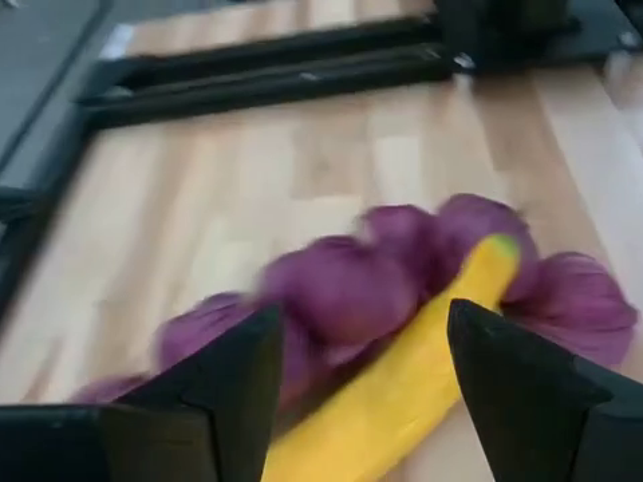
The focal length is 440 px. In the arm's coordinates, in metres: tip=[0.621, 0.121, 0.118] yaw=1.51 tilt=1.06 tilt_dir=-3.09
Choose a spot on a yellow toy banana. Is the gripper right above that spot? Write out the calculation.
Yellow toy banana: pixel (402, 375)
Going straight down, the gripper lands at: (390, 425)
Gap right in the image ≈ 0.006 m
Gap up in the image ≈ 0.015 m
Image right, in the arm's axes = (cos(yaw), sin(yaw)) = (cos(1.51), sin(1.51)) = (0.061, 0.998)
Image up, in the arm's axes = (-sin(yaw), cos(yaw)) = (-0.998, 0.061)
Move = gap right · image right + gap up · image up = 0.006 · (0.061, 0.998) + 0.015 · (-0.998, 0.061) = (-0.015, 0.007) m
Goal = tip + move = (0.621, 0.121) + (-0.015, 0.007) = (0.606, 0.128) m
Distance to move = √((-0.015)² + 0.007²) = 0.017 m
Lined up (within 0.02 m)? 0.017 < 0.02, so yes
